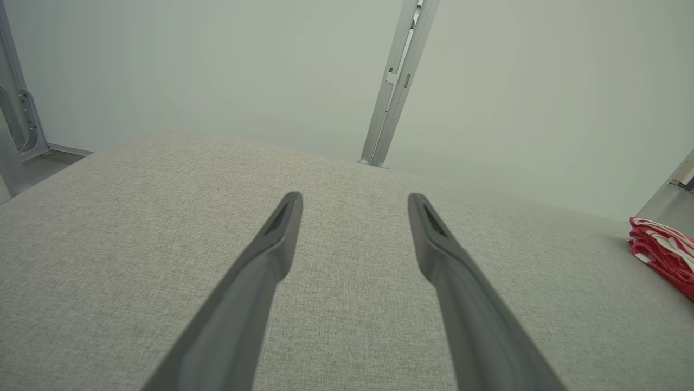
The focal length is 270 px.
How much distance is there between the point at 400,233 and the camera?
1.011 feet

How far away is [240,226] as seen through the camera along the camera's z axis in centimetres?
26.6

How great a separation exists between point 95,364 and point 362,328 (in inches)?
6.93

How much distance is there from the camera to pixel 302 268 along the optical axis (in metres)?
0.239

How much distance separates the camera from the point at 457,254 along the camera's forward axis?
0.242 feet

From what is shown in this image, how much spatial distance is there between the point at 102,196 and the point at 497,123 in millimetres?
847

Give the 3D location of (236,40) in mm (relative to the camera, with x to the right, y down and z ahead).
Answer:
(-270, -355, 635)

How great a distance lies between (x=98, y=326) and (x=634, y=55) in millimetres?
1116

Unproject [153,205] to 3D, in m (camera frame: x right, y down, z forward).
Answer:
(-0.200, 0.020, 0.269)

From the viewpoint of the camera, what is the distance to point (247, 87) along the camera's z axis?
694 millimetres

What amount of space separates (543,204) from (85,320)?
66.2 cm

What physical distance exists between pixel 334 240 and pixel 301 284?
2.46 inches

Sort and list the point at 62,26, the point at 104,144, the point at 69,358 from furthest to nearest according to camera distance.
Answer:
the point at 104,144 → the point at 62,26 → the point at 69,358

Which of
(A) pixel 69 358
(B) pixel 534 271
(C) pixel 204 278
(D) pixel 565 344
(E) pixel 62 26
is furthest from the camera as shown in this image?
(E) pixel 62 26

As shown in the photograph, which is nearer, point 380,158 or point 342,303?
point 342,303

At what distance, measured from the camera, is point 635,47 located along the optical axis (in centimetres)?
63.1

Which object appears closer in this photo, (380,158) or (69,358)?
(69,358)

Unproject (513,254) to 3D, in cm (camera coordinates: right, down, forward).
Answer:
(20.7, 8.5, 32.4)

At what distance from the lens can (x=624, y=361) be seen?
22.9 cm

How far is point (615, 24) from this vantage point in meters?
0.608

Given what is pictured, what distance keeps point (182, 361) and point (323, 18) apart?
0.707 metres

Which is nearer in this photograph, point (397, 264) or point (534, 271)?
point (397, 264)

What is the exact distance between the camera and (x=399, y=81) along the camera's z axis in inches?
26.95
